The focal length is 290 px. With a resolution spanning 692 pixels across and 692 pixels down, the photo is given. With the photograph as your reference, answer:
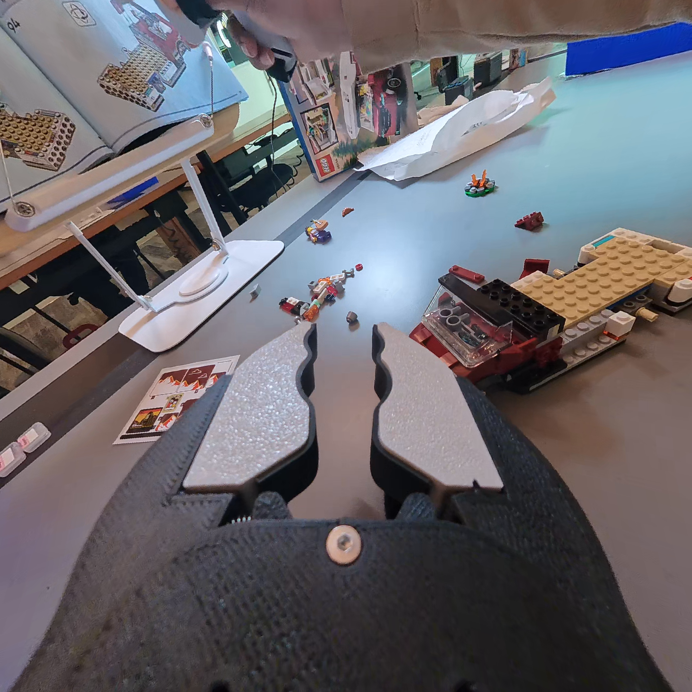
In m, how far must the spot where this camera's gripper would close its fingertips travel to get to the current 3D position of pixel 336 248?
0.251

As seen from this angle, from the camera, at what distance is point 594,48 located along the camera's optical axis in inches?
22.06

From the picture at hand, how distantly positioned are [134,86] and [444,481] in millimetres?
400

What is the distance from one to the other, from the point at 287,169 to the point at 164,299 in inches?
80.60

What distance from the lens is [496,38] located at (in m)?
0.233

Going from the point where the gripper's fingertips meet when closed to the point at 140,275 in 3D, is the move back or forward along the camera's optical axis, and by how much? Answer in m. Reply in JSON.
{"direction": "forward", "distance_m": 1.658}

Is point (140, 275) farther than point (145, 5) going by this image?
Yes

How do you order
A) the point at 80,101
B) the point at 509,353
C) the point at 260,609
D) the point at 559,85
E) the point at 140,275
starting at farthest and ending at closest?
1. the point at 140,275
2. the point at 559,85
3. the point at 80,101
4. the point at 509,353
5. the point at 260,609

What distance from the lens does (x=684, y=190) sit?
0.771 feet

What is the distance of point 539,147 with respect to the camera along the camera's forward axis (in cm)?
37.2

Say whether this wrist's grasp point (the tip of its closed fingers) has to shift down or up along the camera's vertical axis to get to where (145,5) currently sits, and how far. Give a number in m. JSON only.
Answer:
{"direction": "up", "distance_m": 0.323}

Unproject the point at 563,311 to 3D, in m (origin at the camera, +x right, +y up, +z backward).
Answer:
(0.129, 0.020, -0.172)

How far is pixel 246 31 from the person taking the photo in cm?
27.0

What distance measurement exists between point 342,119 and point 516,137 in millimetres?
294

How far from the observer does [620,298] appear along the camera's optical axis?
0.168 metres

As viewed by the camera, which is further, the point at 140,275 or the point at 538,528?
the point at 140,275

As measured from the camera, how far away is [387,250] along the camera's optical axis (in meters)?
0.324

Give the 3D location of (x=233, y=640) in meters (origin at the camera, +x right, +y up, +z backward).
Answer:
(-0.015, -0.040, -0.040)

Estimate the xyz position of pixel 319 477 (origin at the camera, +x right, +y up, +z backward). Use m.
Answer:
(-0.016, -0.078, -0.174)

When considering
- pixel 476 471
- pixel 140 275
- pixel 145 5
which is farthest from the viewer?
pixel 140 275

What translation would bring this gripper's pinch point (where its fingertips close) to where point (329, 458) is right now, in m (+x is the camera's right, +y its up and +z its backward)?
(-0.009, -0.079, -0.035)

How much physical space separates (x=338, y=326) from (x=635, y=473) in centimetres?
20.4

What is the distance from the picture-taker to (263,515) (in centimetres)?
5.7

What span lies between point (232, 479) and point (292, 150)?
4640 millimetres

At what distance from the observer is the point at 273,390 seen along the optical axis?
0.088 metres

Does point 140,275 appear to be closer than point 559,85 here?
No

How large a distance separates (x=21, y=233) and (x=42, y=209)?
0.028m
